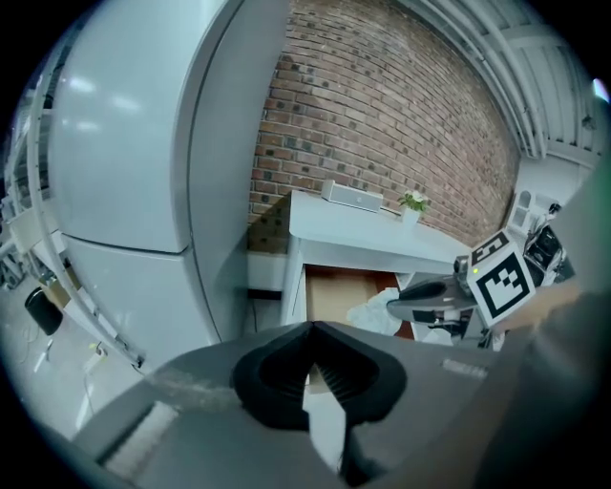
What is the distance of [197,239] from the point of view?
0.683 feet

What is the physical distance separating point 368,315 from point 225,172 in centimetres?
41.3

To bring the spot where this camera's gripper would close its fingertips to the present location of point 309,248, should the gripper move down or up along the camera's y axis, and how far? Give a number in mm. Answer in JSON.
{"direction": "up", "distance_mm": 53}

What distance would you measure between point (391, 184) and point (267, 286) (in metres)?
1.022

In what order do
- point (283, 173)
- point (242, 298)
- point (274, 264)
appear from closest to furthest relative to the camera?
point (283, 173)
point (242, 298)
point (274, 264)

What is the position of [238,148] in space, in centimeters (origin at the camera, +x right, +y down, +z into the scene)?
(-19.8, -27.8, 32.5)

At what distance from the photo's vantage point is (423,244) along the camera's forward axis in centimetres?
34.1

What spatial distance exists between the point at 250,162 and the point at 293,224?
1.593 feet

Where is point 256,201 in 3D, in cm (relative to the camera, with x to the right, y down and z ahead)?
(-27.6, -24.7, 69.5)

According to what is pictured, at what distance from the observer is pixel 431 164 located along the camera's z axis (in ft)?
2.299

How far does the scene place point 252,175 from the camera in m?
0.632

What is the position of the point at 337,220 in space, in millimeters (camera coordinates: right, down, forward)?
(60, -62, 305)

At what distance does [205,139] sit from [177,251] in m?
0.177

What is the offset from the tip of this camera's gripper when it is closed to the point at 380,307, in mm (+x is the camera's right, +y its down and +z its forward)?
(103, 38, 93)

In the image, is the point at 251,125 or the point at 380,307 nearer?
the point at 380,307

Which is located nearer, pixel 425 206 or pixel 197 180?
pixel 197 180

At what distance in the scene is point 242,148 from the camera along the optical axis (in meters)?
0.367

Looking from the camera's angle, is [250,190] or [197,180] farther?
[250,190]

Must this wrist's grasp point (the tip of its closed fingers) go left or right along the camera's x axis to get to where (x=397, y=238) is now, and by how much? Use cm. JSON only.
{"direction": "right", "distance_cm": 19.8}

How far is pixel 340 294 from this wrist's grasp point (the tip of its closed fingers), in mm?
324

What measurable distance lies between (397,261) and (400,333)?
0.686 feet

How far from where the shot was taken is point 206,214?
0.766 feet

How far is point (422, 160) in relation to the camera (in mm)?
686

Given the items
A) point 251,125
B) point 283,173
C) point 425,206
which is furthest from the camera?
point 283,173

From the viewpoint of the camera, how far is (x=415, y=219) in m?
0.509

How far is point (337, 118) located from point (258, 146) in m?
0.408

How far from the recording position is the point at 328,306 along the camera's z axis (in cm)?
38.0
